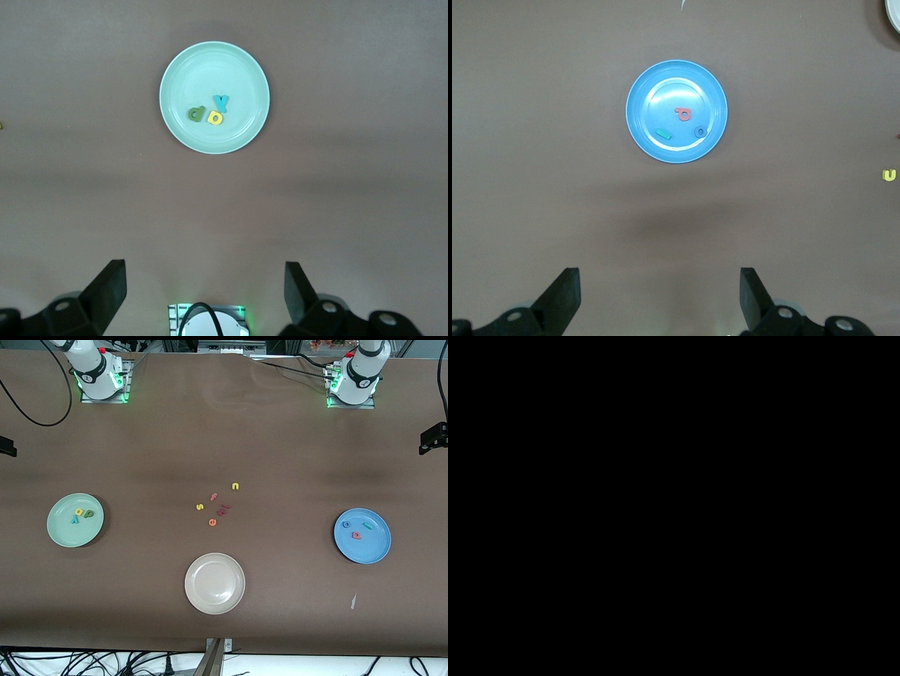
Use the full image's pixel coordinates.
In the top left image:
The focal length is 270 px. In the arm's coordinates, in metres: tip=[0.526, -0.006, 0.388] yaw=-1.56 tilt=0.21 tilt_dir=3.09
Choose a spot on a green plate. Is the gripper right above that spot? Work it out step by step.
Green plate: at (182, 73)
Spot straight below the gripper: (220, 137)
Error right in the picture: about -0.067 m
Error up in the picture: about 0.119 m
Picture right, in the arm's axes = (cos(yaw), sin(yaw)) = (cos(-1.56), sin(-1.56)) = (0.011, -1.000)
Picture up, in the arm's axes = (-sin(yaw), cos(yaw)) = (1.000, 0.011)
Move = error right * picture right + error up * picture up = -0.067 * (0.011, -1.000) + 0.119 * (1.000, 0.011) = (0.118, 0.068) m
Target = tip + move = (0.526, -0.006) + (0.118, 0.068) = (0.644, 0.062) m
Length of the move = sqrt(0.118^2 + 0.068^2) = 0.136 m
Lined up (within 0.02 m)? 0.136 >= 0.02, so no
